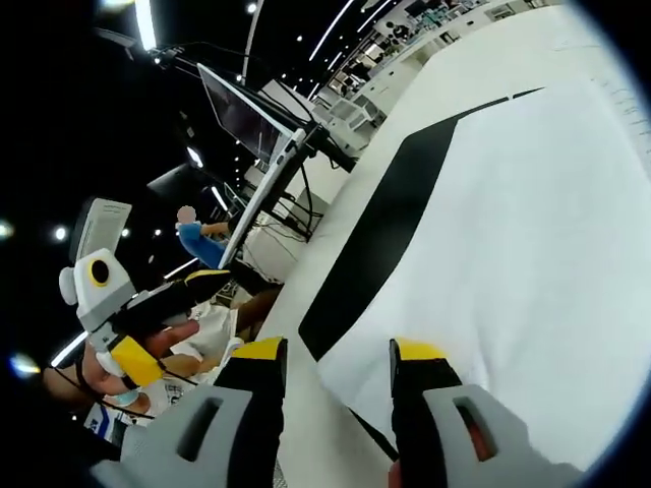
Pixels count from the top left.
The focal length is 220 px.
**How far back from the lens is point 427,237?**
5.9 inches

**How far away does point 193,329 sit from the point where this was shot?**
6.7 inches

**How far into the scene is point 411,135, counting from the camera?**
11.0 inches

**In this picture, how far from the camera is point 409,337?**
4.5 inches

**Say how far point 427,237 is from point 411,135.**
8.5 inches

